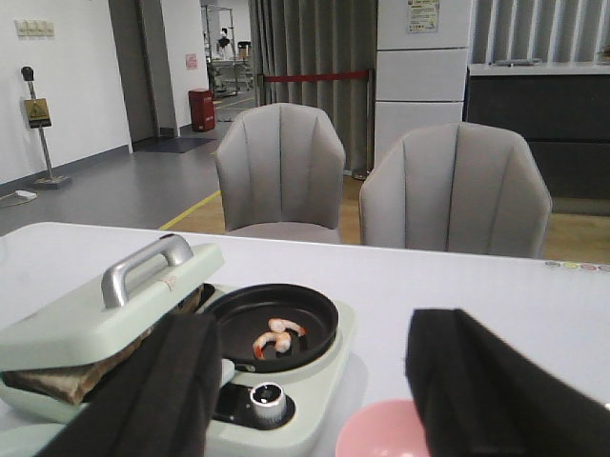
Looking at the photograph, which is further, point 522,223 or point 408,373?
point 522,223

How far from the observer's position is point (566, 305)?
706 millimetres

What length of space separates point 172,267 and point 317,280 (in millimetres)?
307

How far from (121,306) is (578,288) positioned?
0.68 metres

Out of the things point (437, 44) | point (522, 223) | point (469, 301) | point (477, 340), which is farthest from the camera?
point (437, 44)

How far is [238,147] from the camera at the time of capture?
1770mm

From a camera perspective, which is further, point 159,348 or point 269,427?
point 269,427

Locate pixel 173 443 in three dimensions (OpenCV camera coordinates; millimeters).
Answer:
(-20, 35, 73)

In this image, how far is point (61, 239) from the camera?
1.01 metres

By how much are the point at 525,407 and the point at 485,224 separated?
126.5 cm

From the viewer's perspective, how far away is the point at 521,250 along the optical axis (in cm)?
116.6

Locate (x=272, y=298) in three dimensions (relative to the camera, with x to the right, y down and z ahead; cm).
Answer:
(-4.0, 10.6, 61.5)

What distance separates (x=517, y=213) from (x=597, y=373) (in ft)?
2.21

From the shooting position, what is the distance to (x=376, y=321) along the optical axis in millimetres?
673

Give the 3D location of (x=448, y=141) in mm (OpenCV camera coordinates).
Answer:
(406, -212, 1310)

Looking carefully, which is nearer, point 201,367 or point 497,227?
point 201,367

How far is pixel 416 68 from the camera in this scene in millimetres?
3035

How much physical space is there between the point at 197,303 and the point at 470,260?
502 mm

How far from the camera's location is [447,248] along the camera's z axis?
133.2 cm

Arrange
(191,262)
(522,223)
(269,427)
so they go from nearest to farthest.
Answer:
(269,427) < (191,262) < (522,223)

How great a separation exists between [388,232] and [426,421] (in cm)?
123.1

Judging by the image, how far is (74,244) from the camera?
3.220 ft

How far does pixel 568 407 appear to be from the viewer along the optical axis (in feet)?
0.23
